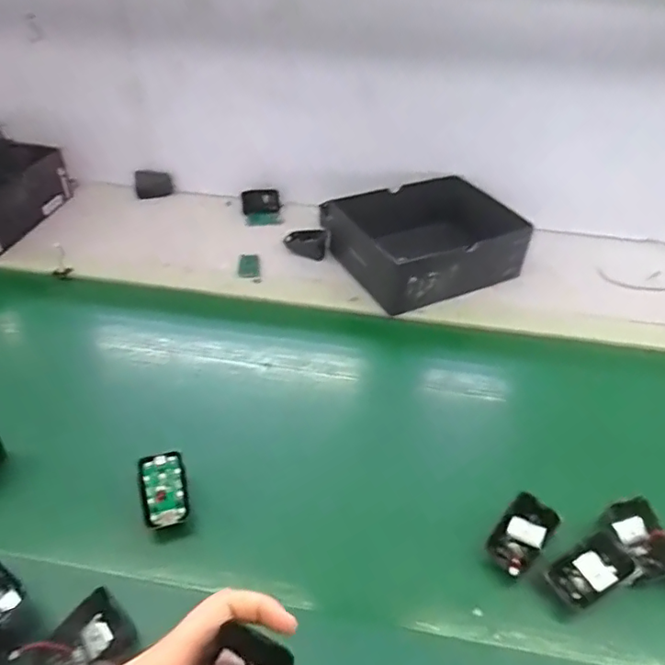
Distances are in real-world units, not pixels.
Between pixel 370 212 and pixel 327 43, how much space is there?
1.305ft

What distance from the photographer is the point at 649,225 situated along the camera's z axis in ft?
3.099

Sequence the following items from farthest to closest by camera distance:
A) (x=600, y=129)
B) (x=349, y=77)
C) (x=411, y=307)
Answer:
(x=349, y=77), (x=600, y=129), (x=411, y=307)

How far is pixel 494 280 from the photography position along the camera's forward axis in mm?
786

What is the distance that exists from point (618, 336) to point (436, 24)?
73.8 cm

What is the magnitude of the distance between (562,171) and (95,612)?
36.40 inches

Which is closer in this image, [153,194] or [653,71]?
[653,71]

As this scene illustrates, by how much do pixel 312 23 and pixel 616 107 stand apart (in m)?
0.542

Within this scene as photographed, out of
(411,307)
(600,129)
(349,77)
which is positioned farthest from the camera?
(349,77)

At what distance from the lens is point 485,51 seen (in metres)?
1.140

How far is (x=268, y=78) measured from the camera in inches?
40.05

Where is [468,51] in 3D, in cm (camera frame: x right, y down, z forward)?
(29.0, -59.7, 113.8)

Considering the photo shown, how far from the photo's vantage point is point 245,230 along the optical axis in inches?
38.30

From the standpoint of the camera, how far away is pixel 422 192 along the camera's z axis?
86.9 cm

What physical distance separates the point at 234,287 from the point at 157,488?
381 mm

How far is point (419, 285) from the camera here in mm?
733

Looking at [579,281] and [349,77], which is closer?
[579,281]

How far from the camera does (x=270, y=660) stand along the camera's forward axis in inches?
11.12

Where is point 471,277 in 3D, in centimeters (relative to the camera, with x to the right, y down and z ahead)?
(19.9, -7.8, 76.6)

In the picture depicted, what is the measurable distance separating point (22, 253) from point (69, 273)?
0.087 meters

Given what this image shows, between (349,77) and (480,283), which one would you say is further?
(349,77)

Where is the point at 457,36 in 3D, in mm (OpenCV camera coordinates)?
(261, -616, 1112)

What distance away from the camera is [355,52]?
1054mm
